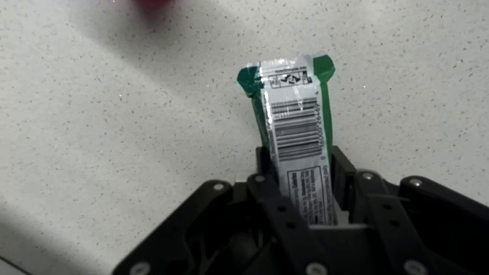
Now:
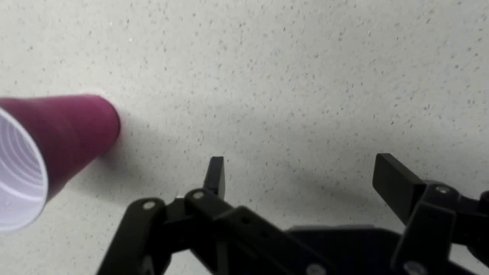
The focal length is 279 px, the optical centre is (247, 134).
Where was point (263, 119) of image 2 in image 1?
[333, 23]
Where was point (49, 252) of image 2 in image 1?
[41, 109]
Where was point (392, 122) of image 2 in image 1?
[455, 65]
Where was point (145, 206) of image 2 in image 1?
on the gripper
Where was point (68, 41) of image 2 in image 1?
out of view
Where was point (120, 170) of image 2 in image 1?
[160, 35]
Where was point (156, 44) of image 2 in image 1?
out of view
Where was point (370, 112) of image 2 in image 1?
[438, 48]
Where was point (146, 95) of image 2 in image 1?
out of view
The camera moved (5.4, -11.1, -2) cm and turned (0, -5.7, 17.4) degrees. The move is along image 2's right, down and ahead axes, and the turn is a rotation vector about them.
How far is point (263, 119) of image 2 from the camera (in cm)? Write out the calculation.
Match in image 1: (333, 23)
Lens distortion: small
Corrected for the turn = (333, 23) rotated by (0, 5.7, -17.4) degrees = (325, -6)
Parallax in y = -6 − 119 = -125 px
Pixels from centre = -6 − 134 = -140 px
Depth = (focal length × move down − pixels from centre × move ahead) ÷ parallax = (279 × (-11.1) − (-140) × (-2)) ÷ (-125) = (-3096.9 − 280) ÷ (-125) = -3376.9 ÷ (-125) = 27.0 cm
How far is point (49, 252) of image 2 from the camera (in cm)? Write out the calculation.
Match in image 1: (41, 109)
Lens distortion: small
Corrected for the turn = (41, 109) rotated by (0, 5.7, -17.4) degrees = (83, 165)
Parallax in y = 165 − 252 = -87 px
Pixels from centre = 165 − 134 = 31 px
Depth = (focal length × move down − pixels from centre × move ahead) ÷ parallax = (279 × (-11.1) − 31 × (-2)) ÷ (-87) = (-3096.9 − (-62)) ÷ (-87) = -3034.9 ÷ (-87) = 34.9 cm
